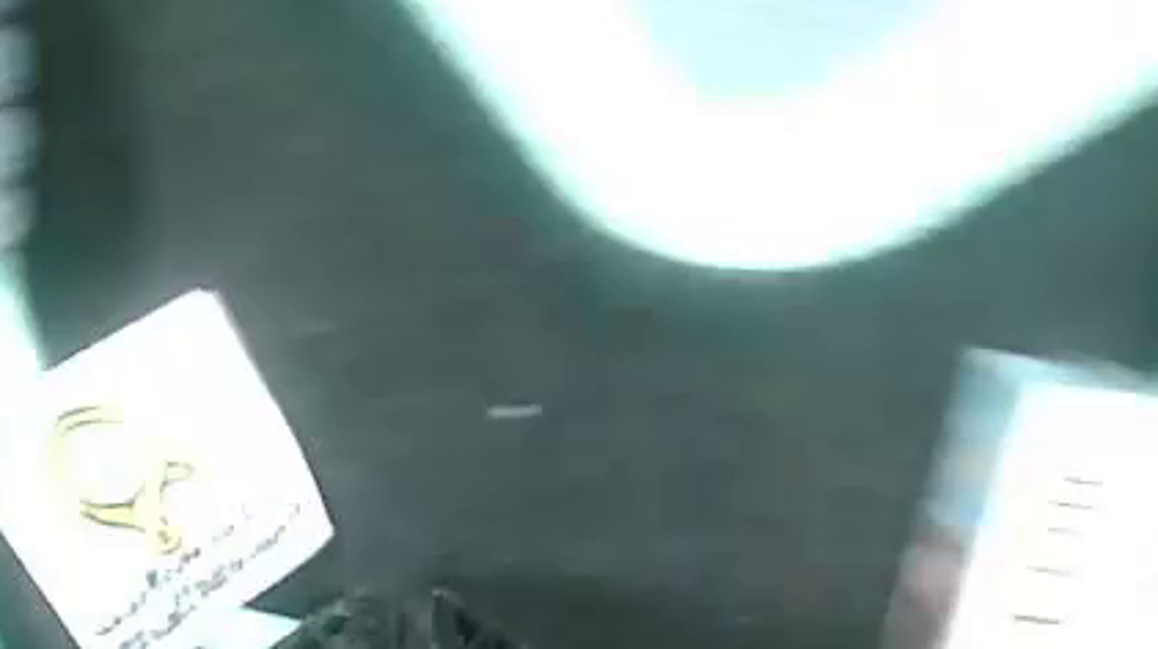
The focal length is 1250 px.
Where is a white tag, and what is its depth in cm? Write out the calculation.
Position in the image: (149, 488)
Edge pixels: (24, 568), (282, 421)
Size in pixels = √((282 - 24)² + (568 - 421)²) = 297 px
Real size ≈ 3.1 cm
Depth = focal length × real size / size in pixels = 1250 × 3.1 / 297 = 13.0 cm
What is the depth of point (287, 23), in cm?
11.7
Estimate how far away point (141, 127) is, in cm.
12.0
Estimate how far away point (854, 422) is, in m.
0.133
